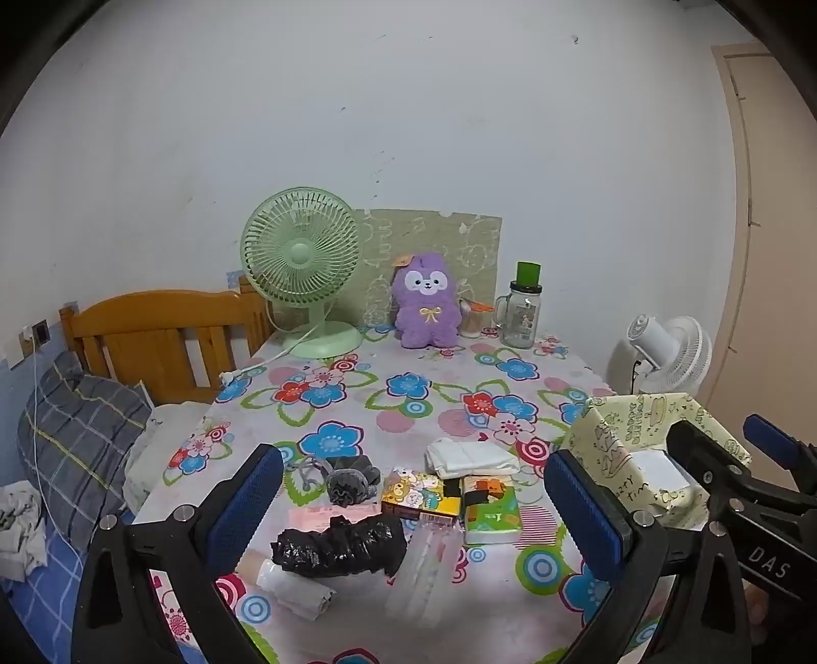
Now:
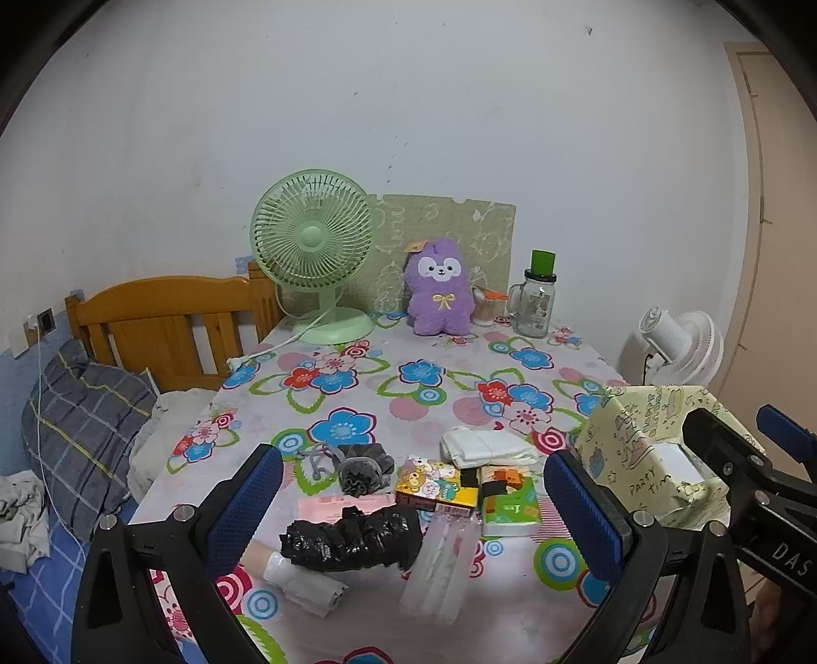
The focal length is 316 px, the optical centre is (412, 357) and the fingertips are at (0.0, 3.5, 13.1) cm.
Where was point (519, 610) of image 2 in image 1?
[502, 613]
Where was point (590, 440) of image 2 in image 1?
[572, 449]
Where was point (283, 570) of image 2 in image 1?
[275, 576]
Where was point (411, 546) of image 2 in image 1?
[395, 553]
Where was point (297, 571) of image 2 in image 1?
[288, 577]
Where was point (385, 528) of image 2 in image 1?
[370, 536]
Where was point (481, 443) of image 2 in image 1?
[463, 454]
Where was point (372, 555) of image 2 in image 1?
[359, 562]
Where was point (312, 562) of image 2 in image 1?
[302, 569]
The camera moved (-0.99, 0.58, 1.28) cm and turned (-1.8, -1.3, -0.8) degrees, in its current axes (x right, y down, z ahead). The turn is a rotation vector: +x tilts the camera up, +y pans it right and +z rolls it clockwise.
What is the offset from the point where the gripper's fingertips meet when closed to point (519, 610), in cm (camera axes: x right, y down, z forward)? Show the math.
Same point in image 1: (502, 613)
Lens distortion: too large to triangulate
Depth ~ 17.5 cm
Right of the camera ~ 8.4 cm
Down from the camera ~ 19.7 cm
Offset = (right, down, depth) - fingertips = (8.4, 19.7, 17.5) - (0.0, 3.5, 13.1) = (8.4, 16.2, 4.4) cm
Between the fingers? no
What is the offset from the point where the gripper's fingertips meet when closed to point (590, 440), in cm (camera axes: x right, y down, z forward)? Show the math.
Same point in image 1: (572, 449)
Lens distortion: too large to triangulate
Depth ~ 30.0 cm
Right of the camera ~ 19.8 cm
Down from the camera ~ 9.2 cm
Offset = (right, down, depth) - fingertips = (19.8, 9.2, 30.0) - (0.0, 3.5, 13.1) = (19.8, 5.7, 16.9) cm
Between the fingers? no
